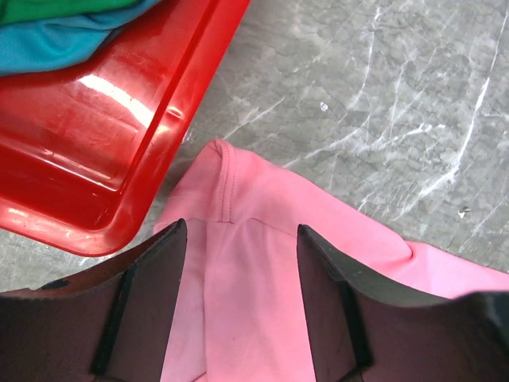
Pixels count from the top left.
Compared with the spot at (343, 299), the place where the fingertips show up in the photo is higher.
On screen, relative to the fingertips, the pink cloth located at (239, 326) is lower.
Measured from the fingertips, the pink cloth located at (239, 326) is 12 cm away.
